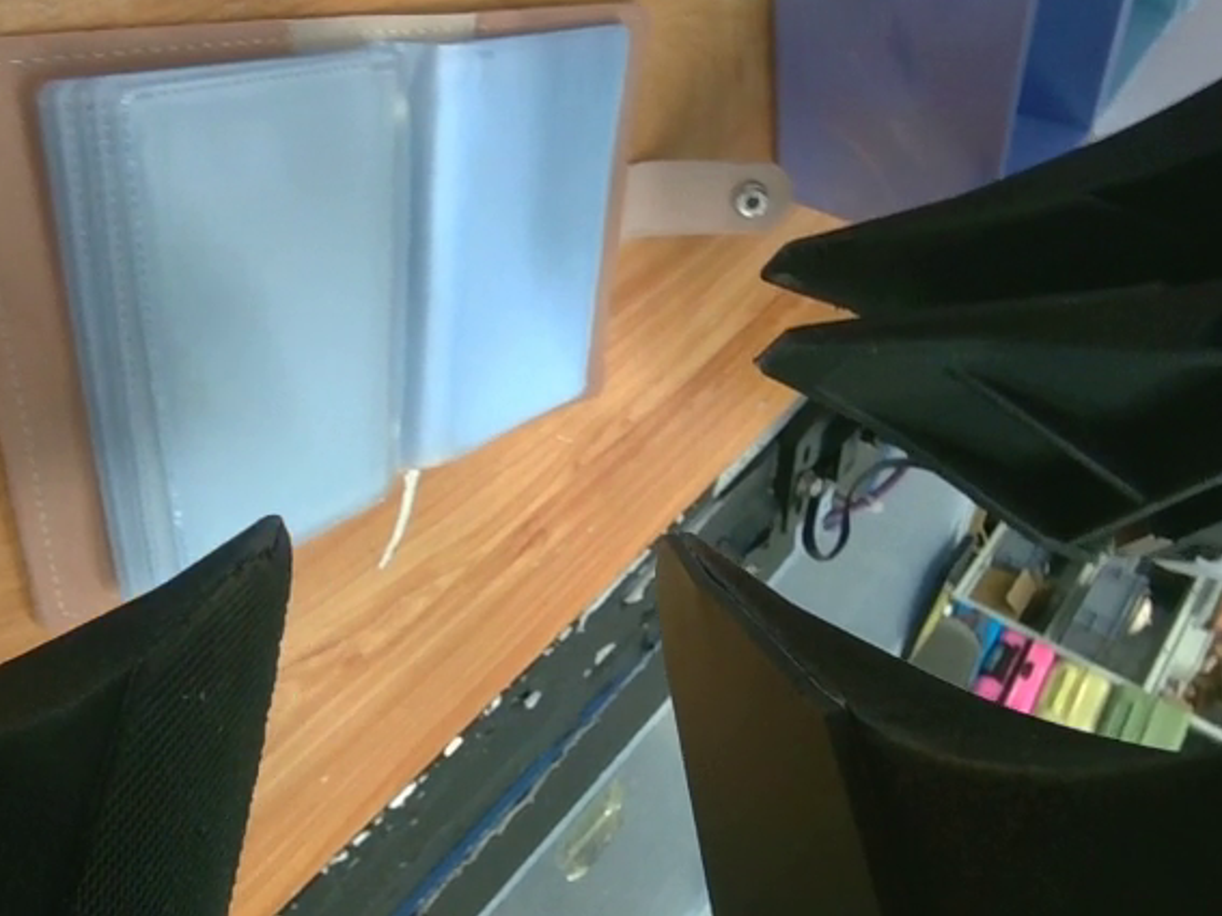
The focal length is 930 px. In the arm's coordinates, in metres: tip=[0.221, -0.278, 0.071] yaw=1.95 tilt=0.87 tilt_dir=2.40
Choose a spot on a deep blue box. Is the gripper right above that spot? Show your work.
Deep blue box: pixel (910, 50)
Spot straight below the gripper: (288, 426)
Error right in the image ≈ 0.182 m
Error up in the image ≈ 0.054 m
Image right, in the arm's axes = (cos(yaw), sin(yaw)) = (cos(1.95), sin(1.95)) = (-0.370, 0.929)
Image up, in the arm's axes = (-sin(yaw), cos(yaw)) = (-0.929, -0.370)
Move = error right · image right + error up · image up = 0.182 · (-0.370, 0.929) + 0.054 · (-0.929, -0.370) = (-0.118, 0.149) m
Goal = tip + move = (0.221, -0.278) + (-0.118, 0.149) = (0.103, -0.129) m
Length of the move = √((-0.118)² + 0.149²) = 0.190 m
Lined up (within 0.02 m)? 0.190 ≥ 0.02, so no
